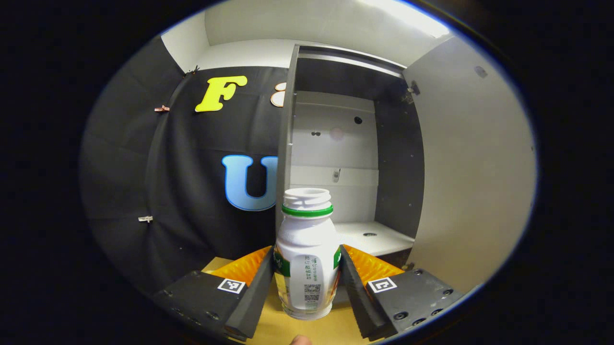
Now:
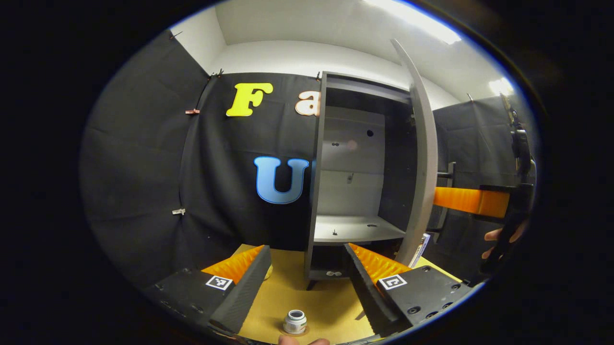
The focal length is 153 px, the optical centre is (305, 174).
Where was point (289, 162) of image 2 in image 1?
[263, 160]
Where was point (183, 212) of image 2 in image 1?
[150, 219]
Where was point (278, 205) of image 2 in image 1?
[251, 212]
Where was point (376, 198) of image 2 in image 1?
[371, 199]
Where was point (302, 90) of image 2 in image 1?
[279, 81]
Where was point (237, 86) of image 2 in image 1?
[209, 81]
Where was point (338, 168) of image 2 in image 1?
[321, 163]
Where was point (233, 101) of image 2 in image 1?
[203, 96]
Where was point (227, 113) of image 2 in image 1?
[196, 108]
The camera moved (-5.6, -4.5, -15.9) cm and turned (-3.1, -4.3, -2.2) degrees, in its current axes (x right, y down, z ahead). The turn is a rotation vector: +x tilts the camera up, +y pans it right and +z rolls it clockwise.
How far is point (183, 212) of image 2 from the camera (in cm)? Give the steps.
Same point in image 1: (150, 219)
Lens distortion: too large to triangulate
Depth: about 71.7 cm
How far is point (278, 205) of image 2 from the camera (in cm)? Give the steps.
Same point in image 1: (251, 212)
Lens distortion: too large to triangulate
Depth: about 87.1 cm
